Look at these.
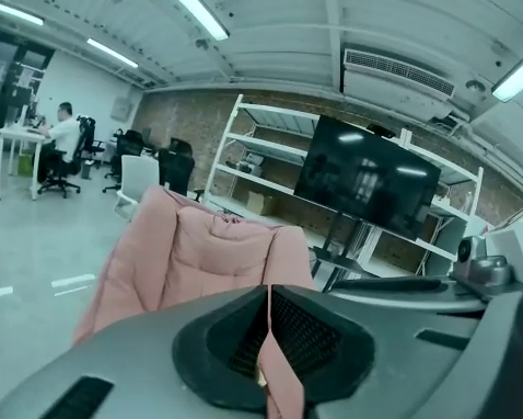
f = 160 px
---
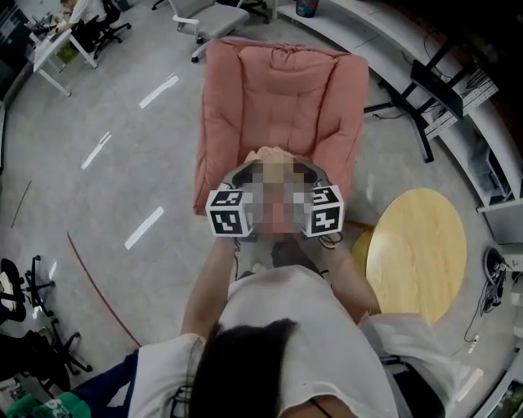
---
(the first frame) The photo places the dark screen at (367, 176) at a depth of 1.2 m.
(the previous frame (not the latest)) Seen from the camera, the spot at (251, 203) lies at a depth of 2.0 m.
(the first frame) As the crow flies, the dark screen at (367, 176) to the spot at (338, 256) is 0.7 m.
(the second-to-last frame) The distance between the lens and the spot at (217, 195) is 2.7 m.
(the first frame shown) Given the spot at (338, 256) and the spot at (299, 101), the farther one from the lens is the spot at (299, 101).
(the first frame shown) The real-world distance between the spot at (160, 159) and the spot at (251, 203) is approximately 1.2 m.
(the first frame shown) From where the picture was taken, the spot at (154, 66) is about 2.8 m away.
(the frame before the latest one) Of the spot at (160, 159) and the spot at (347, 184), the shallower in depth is the spot at (347, 184).
